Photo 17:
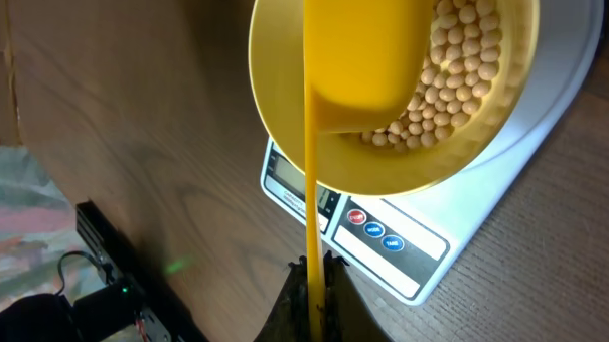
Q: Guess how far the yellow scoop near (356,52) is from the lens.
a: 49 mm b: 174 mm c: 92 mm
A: c
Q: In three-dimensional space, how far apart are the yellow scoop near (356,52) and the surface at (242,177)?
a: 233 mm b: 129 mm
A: a
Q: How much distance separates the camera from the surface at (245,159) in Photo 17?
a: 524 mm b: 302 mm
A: b
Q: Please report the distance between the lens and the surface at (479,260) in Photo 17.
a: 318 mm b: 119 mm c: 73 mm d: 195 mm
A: d
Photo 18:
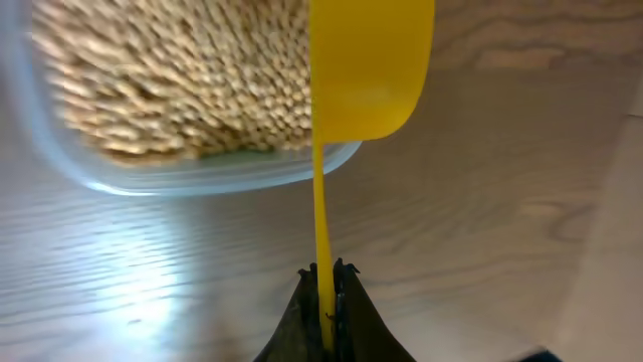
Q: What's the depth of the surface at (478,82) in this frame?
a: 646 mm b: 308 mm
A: b
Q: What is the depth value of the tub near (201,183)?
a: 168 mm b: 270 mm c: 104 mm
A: a
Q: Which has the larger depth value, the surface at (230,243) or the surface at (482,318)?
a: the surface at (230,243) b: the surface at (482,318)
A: b
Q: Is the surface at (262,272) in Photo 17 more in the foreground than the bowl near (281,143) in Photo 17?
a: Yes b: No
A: b
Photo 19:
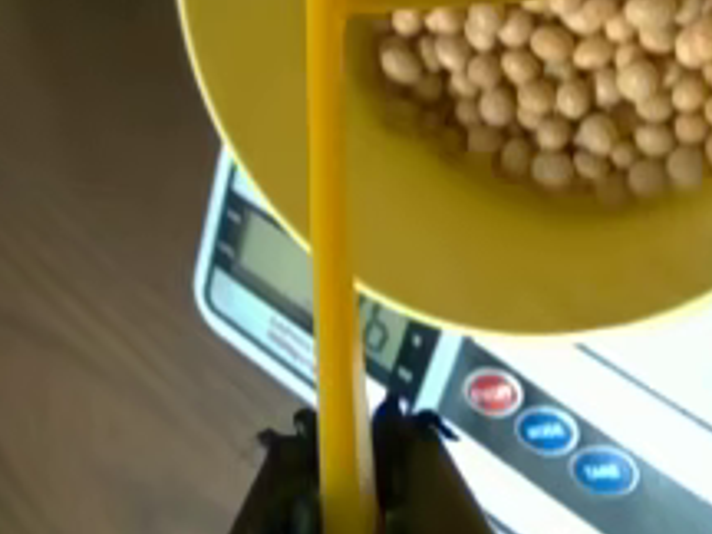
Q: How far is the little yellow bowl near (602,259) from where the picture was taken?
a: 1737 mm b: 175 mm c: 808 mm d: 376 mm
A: b
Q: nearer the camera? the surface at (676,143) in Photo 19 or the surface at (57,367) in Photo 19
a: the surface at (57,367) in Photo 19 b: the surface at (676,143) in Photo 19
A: b
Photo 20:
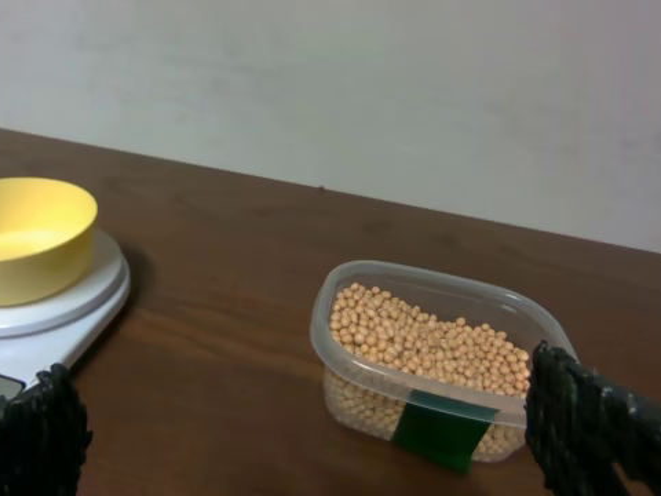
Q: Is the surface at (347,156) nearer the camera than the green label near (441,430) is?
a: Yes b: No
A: b
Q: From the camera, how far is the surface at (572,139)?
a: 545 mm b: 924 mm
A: a
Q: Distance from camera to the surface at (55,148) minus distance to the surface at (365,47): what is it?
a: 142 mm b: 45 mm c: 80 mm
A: c
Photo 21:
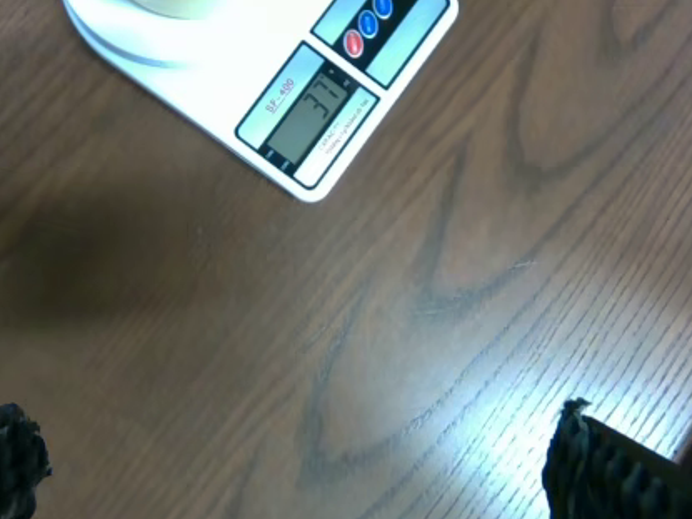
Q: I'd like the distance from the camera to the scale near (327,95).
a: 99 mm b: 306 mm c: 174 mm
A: b
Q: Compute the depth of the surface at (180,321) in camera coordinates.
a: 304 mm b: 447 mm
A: a
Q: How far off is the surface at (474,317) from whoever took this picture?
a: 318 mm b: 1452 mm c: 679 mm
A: a
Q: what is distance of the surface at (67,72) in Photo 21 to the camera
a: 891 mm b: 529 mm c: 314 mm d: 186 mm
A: c
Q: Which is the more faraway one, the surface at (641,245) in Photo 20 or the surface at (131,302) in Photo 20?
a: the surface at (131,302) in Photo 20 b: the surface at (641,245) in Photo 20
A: b
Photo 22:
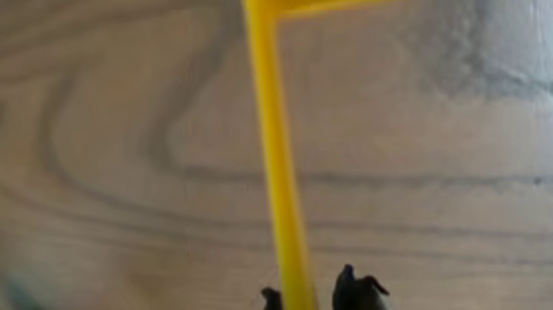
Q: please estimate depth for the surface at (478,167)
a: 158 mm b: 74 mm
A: a
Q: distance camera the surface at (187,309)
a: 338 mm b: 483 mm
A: a
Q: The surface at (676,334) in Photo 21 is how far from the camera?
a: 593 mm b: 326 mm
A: b
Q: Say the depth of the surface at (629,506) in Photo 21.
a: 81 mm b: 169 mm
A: a
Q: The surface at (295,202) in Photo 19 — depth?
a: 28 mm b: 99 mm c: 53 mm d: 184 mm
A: d
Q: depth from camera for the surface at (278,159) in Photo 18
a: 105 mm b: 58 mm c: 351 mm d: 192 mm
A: d
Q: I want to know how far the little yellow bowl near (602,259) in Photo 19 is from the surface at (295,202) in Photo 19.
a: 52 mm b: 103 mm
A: a
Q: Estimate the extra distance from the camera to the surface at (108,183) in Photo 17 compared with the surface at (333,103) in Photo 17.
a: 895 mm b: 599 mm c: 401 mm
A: c
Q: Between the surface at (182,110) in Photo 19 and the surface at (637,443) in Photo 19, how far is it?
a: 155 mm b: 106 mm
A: a
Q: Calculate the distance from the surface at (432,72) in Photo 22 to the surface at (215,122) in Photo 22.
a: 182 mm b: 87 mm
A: b
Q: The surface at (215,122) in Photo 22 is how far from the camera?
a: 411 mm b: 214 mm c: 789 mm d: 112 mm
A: b
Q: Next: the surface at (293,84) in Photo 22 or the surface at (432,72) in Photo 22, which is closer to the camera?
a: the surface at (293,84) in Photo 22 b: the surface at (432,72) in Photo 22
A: b
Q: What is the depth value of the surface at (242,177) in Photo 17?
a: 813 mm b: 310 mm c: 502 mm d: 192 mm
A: b
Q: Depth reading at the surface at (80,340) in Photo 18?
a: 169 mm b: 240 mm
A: b
